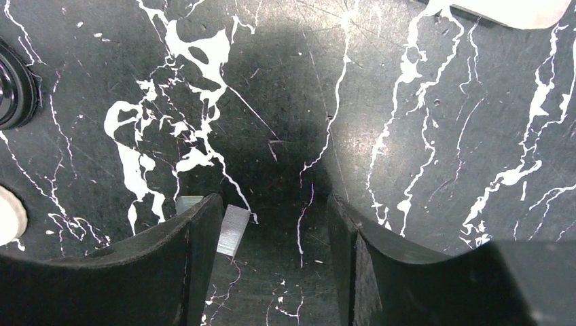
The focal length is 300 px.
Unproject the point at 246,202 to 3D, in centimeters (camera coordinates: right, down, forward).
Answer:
(-2.2, 1.9, 15.6)

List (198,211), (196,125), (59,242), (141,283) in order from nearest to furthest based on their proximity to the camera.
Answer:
(141,283) < (198,211) < (196,125) < (59,242)

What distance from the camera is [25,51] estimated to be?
0.416 feet

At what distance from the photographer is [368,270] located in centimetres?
7.5

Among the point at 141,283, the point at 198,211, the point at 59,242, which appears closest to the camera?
the point at 141,283

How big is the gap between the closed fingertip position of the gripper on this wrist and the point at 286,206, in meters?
0.011

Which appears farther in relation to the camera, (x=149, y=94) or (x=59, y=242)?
(x=59, y=242)

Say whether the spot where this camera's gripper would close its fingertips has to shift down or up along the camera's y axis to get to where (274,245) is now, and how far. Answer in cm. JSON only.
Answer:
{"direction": "down", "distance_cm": 2.7}

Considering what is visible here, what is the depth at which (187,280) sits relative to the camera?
0.096 metres

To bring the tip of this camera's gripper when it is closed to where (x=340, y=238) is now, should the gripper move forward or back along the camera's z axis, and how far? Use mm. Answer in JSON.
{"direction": "back", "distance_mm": 39}

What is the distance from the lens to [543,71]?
13.3 cm

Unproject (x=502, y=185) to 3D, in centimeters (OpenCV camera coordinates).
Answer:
(11.3, 1.0, 15.4)

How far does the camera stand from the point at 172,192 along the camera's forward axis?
15.3 centimetres

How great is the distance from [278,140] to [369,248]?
0.078 metres

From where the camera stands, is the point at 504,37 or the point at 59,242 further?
the point at 59,242

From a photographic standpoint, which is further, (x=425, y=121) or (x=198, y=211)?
(x=425, y=121)

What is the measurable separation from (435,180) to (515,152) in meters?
0.041

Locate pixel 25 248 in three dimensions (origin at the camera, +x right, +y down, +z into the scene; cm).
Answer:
(-14.9, 4.7, 16.5)

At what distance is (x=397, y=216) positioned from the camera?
160 millimetres

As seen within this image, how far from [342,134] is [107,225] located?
13.5 cm

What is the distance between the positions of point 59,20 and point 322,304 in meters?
0.199

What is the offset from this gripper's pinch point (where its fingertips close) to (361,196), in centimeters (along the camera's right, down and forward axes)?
(4.6, -0.1, 0.6)

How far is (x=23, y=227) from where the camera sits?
15.7 centimetres

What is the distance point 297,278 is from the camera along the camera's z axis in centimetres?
17.5

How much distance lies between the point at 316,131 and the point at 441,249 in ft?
0.336

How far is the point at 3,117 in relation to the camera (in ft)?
0.423

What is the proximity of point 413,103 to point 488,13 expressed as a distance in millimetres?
44
